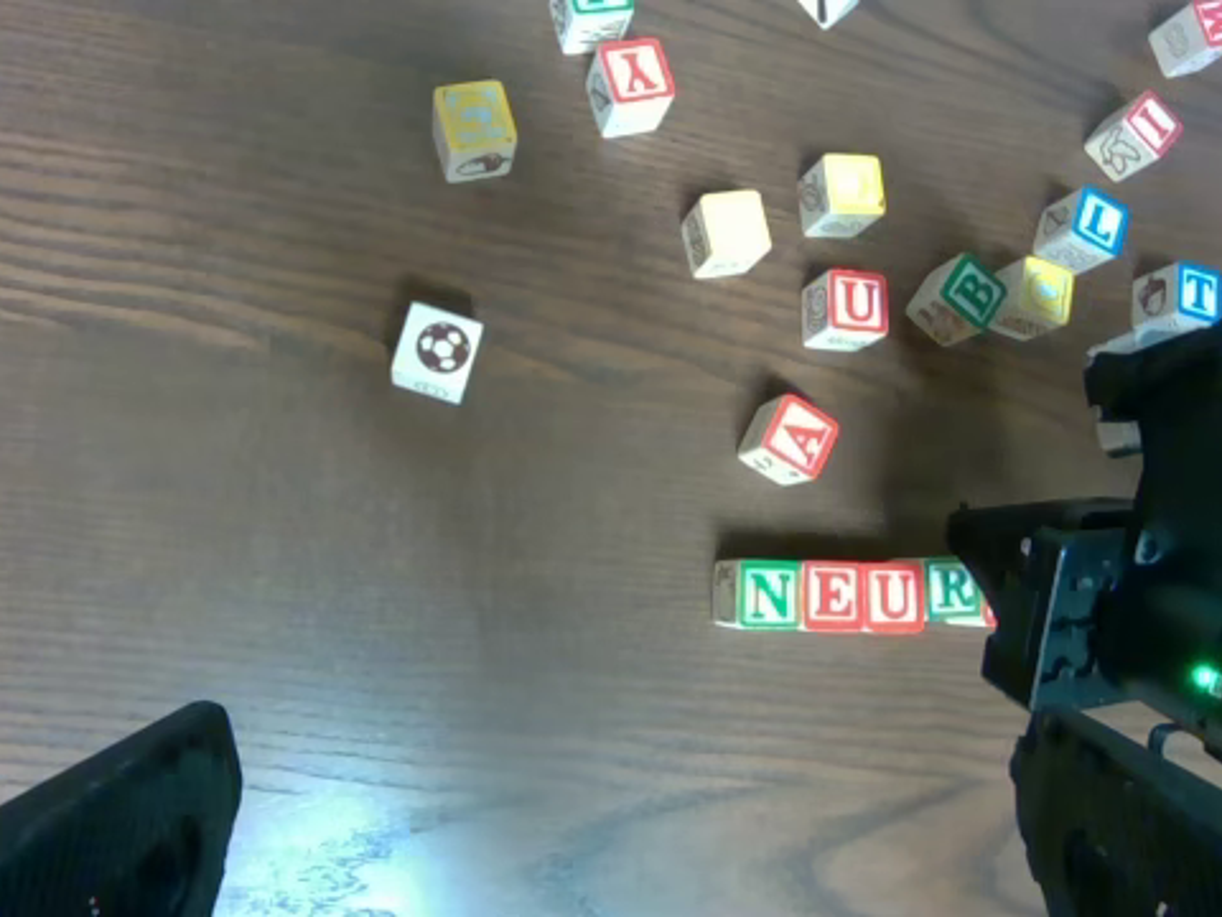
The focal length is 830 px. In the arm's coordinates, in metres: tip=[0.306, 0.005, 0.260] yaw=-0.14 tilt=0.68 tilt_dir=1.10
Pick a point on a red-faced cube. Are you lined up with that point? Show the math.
Red-faced cube: pixel (849, 296)
Spot straight below the gripper: (453, 648)
Offset right in the image: about 0.172 m
Offset up in the image: about 0.163 m
Image right, in the arm's axes = (cos(yaw), sin(yaw)) = (cos(-0.14), sin(-0.14)) = (0.990, -0.140)
Image up, in the arm's axes = (-sin(yaw), cos(yaw)) = (0.140, 0.990)
Move = offset right * image right + offset up * image up = 0.172 * (0.990, -0.140) + 0.163 * (0.140, 0.990) = (0.193, 0.137) m
Goal = tip + move = (0.306, 0.005) + (0.193, 0.137) = (0.499, 0.142) m
Length of the move = sqrt(0.193^2 + 0.137^2) = 0.237 m
Lined up (within 0.02 m)? 0.237 >= 0.02, so no
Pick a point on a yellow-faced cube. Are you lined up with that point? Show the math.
Yellow-faced cube: pixel (843, 187)
Spot straight below the gripper: (453, 648)
Offset right in the image: about 0.170 m
Offset up in the image: about 0.217 m
Image right, in the arm's axes = (cos(yaw), sin(yaw)) = (cos(-0.14), sin(-0.14)) = (0.990, -0.140)
Image up, in the arm's axes = (-sin(yaw), cos(yaw)) = (0.140, 0.990)
Move = offset right * image right + offset up * image up = 0.170 * (0.990, -0.140) + 0.217 * (0.140, 0.990) = (0.199, 0.191) m
Goal = tip + move = (0.306, 0.005) + (0.199, 0.191) = (0.505, 0.196) m
Length of the move = sqrt(0.199^2 + 0.191^2) = 0.276 m
Lined up (within 0.02 m)? 0.276 >= 0.02, so no
